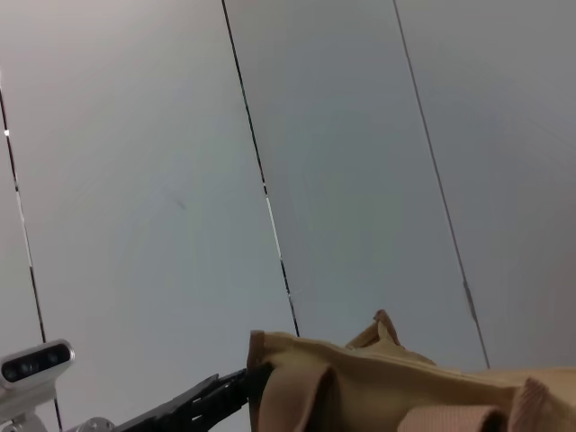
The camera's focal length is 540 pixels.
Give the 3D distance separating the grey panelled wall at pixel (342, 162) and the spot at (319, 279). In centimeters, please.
20 cm.
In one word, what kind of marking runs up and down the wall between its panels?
Lines
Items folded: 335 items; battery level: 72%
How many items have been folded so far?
So far, 335 items have been folded.
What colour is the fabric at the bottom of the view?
The fabric is tan.
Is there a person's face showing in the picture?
No, there isn't.
